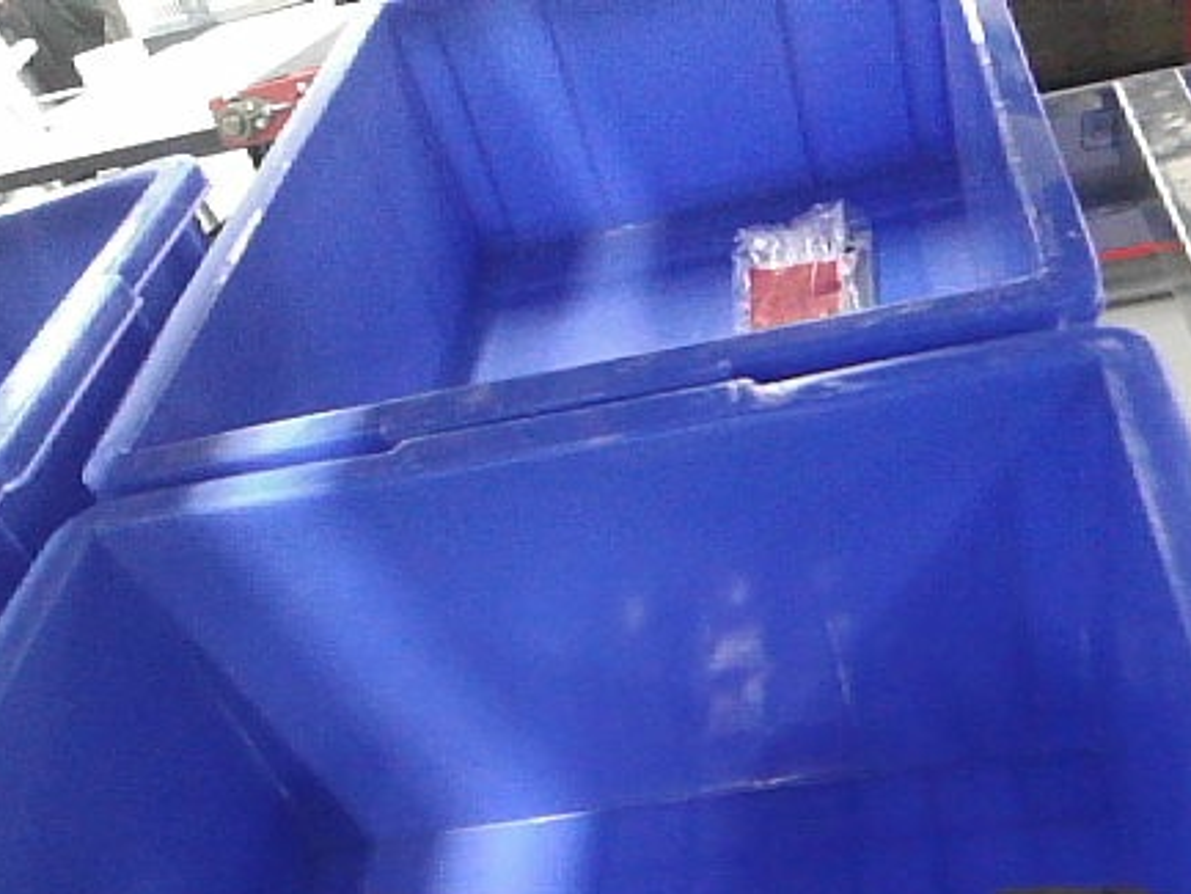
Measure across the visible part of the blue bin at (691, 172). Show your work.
Real span ≈ 34.7 cm
Edge pixels: (212, 256), (1044, 112)
Apparent span = √((1044 − 212)² + (256 − 112)²) = 844 px
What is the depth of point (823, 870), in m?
0.48
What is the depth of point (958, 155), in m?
0.79
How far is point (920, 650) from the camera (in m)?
0.47
